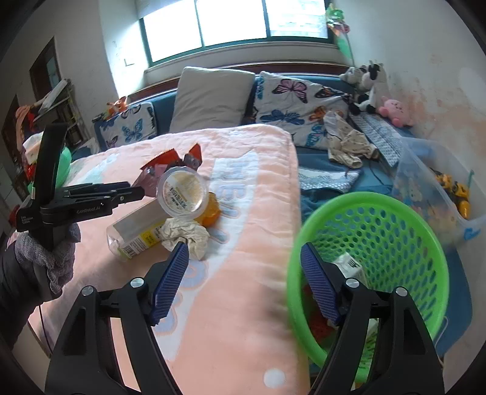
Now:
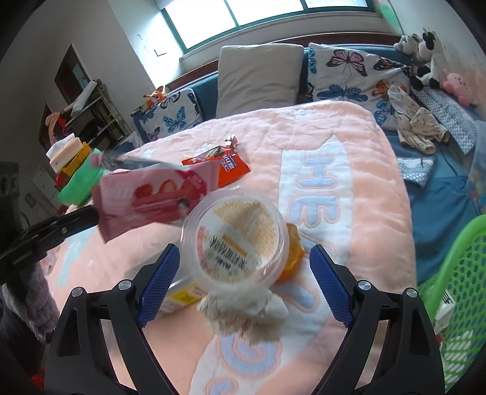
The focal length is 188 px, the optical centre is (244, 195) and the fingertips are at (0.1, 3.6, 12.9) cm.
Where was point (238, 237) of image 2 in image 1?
[182, 190]
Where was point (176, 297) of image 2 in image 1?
[143, 236]
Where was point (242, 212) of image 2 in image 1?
[186, 178]
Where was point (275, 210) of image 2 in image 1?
[203, 180]
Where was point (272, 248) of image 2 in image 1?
[199, 199]
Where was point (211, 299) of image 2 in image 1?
[167, 222]
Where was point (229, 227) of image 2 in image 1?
[179, 183]
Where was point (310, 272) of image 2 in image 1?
[225, 222]
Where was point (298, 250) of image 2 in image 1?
[216, 208]
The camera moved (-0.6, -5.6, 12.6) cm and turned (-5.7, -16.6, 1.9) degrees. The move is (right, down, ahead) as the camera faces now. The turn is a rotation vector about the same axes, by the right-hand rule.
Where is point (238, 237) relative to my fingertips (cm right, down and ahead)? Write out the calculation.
In image 1: (182, 190)
Lens distortion: small
Corrected for the turn = (182, 190) rotated by (5.7, 16.6, -1.9) degrees = (238, 173)
Parallax in y = 173 - 237 = -64 px
Pixels from centre = 173 - 195 = -22 px
Depth = (focal length * move down - pixels from centre * move ahead) / parallax = (188 * (-5.6) - (-22) * 12.6) / (-64) = (-1052.8 - (-277.2)) / (-64) = -775.6 / (-64) = 12.1 cm
Right of the camera = (x - centre x) * depth / focal length = (238 - 244) * 12.1 / 188 = -0.4 cm
Down from the camera = (y - centre y) * depth / focal length = (237 - 195) * 12.1 / 188 = 2.7 cm
From the fingertips = (right, down, depth) - fingertips = (-0.4, 2.7, 12.1) - (0.1, 3.6, 12.9) = (-0.5, -0.9, -0.8) cm
Would closing now pinch that exact spot? maybe
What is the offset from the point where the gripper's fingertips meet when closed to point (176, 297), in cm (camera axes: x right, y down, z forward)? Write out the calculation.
In image 1: (143, 236)
Lens distortion: too large to triangulate
Depth by eye ~ 14.2 cm
Right of the camera ~ -6.1 cm
Down from the camera ~ 9.0 cm
From the fingertips = (right, down, depth) - fingertips = (-6.1, 9.0, 14.2) - (0.1, 3.6, 12.9) = (-6.2, 5.4, 1.3) cm
Would closing now pinch that exact spot? no
